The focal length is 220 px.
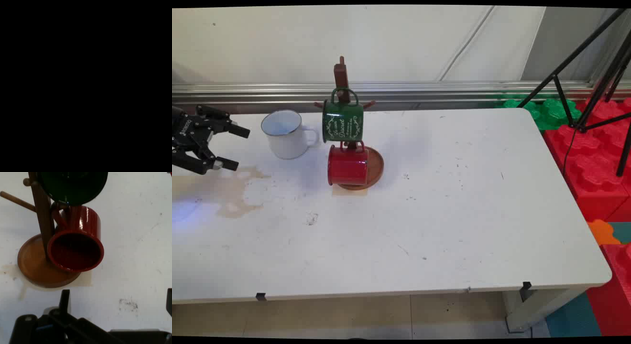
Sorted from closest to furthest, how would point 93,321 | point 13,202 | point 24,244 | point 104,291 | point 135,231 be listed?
point 13,202 < point 93,321 < point 104,291 < point 24,244 < point 135,231

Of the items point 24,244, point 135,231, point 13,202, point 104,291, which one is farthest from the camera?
point 135,231

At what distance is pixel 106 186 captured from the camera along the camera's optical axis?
0.668 metres

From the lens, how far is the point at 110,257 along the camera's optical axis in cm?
48.5

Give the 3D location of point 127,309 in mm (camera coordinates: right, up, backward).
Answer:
(77, -95, -403)

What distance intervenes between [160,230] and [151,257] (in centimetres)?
9.3

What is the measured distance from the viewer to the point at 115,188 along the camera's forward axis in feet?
2.159

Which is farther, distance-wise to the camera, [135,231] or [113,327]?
[135,231]

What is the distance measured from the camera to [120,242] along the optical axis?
515 millimetres

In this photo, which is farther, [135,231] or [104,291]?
[135,231]

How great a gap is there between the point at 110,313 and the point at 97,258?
0.335 ft

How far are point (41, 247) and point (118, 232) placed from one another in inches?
7.46

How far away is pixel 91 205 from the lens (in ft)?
1.998

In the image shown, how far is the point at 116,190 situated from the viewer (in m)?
0.654

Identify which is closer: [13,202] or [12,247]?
[13,202]

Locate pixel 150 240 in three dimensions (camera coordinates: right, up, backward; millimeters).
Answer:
(150, 41, -517)

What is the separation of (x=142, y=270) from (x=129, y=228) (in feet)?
0.424

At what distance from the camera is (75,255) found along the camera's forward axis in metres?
0.438

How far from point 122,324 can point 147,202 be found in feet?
1.210

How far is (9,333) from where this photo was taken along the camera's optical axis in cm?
37.7

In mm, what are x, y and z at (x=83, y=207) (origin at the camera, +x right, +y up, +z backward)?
(-5, 92, -400)

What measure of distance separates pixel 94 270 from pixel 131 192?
1.005 feet

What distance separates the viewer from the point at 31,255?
46.5cm
